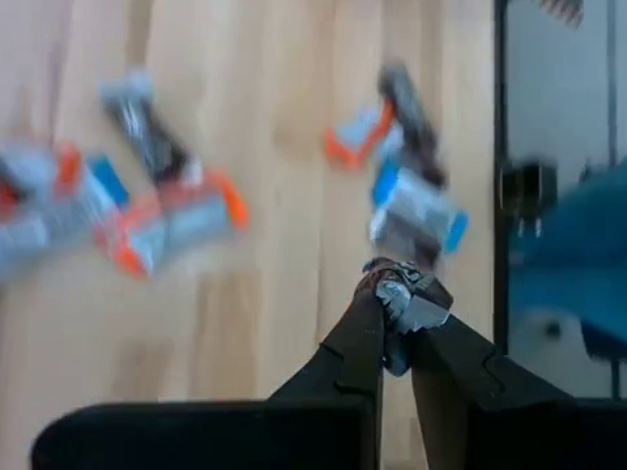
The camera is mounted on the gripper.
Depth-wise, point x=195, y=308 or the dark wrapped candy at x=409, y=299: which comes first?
the dark wrapped candy at x=409, y=299
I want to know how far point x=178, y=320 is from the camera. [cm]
roughly 27.8 centimetres
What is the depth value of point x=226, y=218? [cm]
roughly 28.4 centimetres
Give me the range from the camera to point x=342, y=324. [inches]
roughly 3.4 inches
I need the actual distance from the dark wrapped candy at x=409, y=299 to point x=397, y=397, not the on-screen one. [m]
roughly 0.275 metres
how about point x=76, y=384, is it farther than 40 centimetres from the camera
no
